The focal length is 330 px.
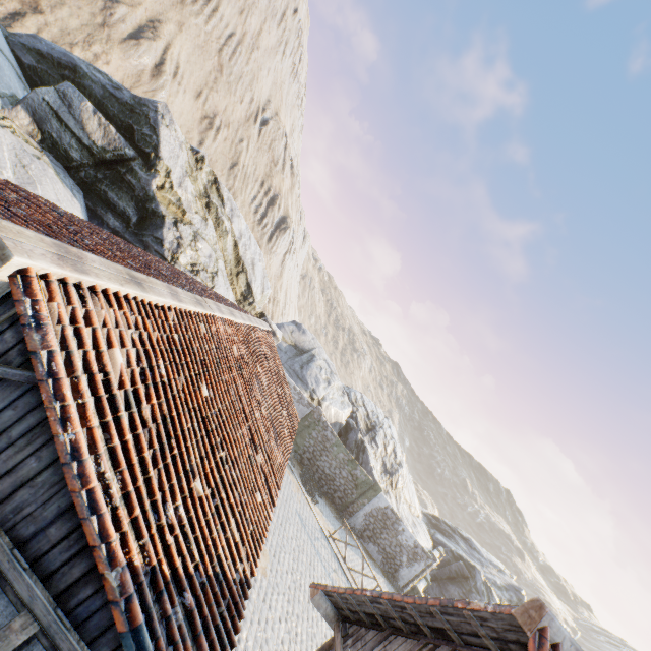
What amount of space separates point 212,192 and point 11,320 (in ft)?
58.5

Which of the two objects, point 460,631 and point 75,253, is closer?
point 75,253

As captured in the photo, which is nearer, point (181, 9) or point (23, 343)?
point (23, 343)

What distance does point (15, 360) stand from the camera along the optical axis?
2.57 meters

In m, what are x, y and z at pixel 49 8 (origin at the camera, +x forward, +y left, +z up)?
(21.52, 18.25, 20.94)

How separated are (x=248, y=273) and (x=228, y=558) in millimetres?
17614

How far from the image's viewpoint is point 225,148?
3881 cm

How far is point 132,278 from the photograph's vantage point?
4.12m

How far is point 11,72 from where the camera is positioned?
1282 cm

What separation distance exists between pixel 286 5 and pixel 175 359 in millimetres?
74709

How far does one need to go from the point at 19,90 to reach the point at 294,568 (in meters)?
21.4

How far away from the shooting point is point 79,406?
262 centimetres

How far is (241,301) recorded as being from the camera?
783 inches

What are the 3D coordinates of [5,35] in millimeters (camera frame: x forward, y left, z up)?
(14156, 13913, 12630)

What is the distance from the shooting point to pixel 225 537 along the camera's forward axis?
4.34 metres

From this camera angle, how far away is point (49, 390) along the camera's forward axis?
2424 mm

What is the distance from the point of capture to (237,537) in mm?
4605

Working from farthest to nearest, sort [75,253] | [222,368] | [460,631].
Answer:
[222,368] → [460,631] → [75,253]

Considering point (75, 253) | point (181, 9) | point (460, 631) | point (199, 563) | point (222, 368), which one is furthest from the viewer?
point (181, 9)

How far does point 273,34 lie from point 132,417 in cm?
6750

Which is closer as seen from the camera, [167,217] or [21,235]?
[21,235]

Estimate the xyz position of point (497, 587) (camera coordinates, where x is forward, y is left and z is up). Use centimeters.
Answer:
(3059, -1621, -2462)

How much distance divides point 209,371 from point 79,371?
9.61 feet
